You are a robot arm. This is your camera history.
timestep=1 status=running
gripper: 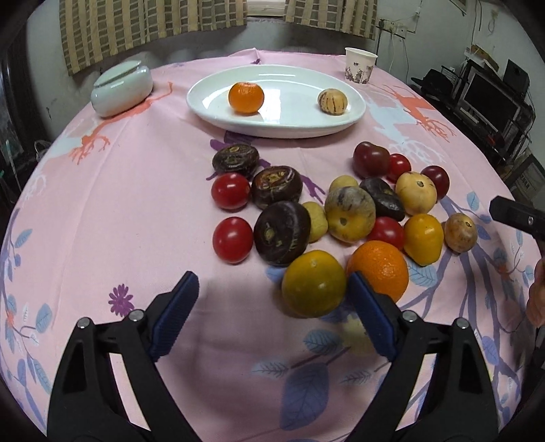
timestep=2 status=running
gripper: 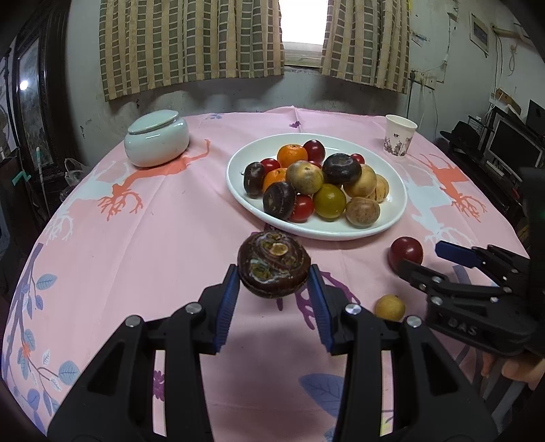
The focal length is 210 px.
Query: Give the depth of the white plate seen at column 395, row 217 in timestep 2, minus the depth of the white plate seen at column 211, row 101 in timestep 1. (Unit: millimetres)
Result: -66
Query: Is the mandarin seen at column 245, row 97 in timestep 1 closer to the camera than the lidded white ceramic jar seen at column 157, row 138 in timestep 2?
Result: yes
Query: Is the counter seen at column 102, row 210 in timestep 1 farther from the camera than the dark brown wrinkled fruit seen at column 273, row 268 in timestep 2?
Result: yes
